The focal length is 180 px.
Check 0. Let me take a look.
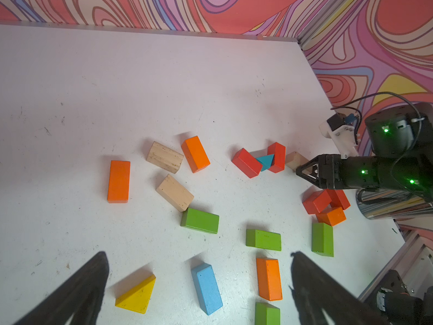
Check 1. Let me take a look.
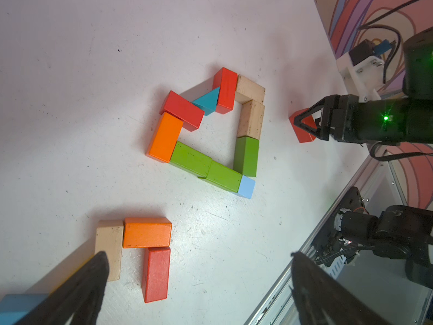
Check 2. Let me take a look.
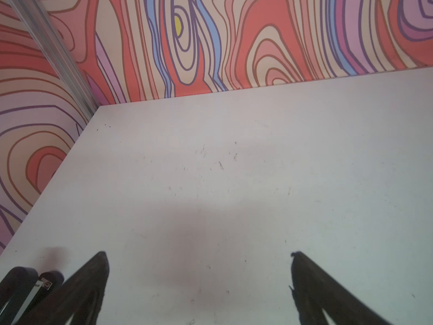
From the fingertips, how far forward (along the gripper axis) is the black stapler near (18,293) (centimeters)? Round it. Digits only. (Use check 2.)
4

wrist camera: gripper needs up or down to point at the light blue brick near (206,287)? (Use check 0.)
down

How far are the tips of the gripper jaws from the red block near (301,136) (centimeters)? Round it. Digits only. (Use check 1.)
38

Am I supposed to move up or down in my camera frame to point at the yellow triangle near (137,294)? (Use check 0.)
down

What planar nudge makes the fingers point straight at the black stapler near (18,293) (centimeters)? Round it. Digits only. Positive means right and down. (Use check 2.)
(-18, 10)

